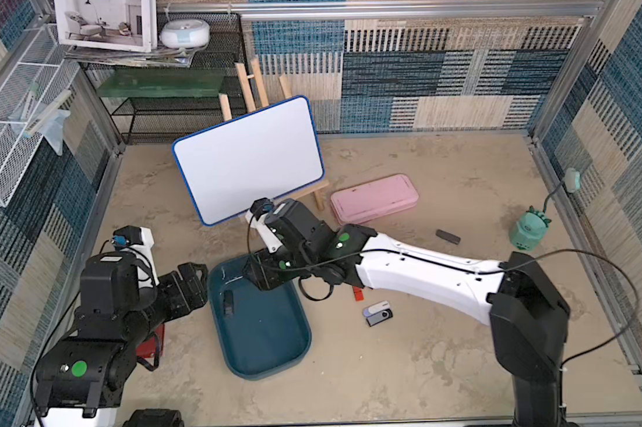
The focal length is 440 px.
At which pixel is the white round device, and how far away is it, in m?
(181, 32), 0.888 m
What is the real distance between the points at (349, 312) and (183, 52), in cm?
60.8
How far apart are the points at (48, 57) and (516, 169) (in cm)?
113.2
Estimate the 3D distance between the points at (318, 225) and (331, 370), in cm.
34.6
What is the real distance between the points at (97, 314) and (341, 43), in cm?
80.0
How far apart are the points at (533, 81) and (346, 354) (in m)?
0.834
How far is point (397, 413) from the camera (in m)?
0.798
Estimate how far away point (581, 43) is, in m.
1.035
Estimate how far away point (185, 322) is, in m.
0.906
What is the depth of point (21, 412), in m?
0.850
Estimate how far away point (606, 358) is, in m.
0.855
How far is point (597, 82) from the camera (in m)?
1.020
